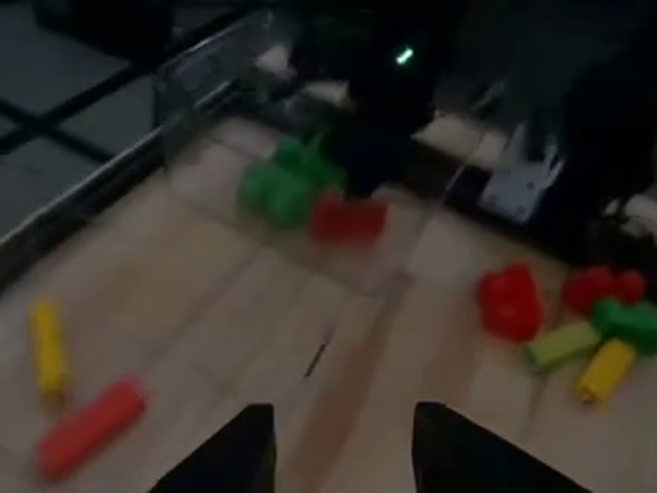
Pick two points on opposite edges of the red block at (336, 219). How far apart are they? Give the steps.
True size ≈ 6.8 cm
Edges: (311, 216), (385, 225)
Apparent size = sqrt((385 - 311)^2 + (225 - 216)^2) = 75 px
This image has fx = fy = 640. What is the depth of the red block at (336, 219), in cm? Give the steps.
Distance from the camera = focal length * true size / apparent size = 640 * 6.8 / 75 = 58.0 cm
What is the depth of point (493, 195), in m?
0.644
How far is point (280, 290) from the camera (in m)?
0.528
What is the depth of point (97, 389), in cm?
43.3
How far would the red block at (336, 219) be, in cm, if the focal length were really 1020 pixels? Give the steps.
Distance from the camera = focal length * true size / apparent size = 1020 * 6.8 / 75 = 92.5 cm
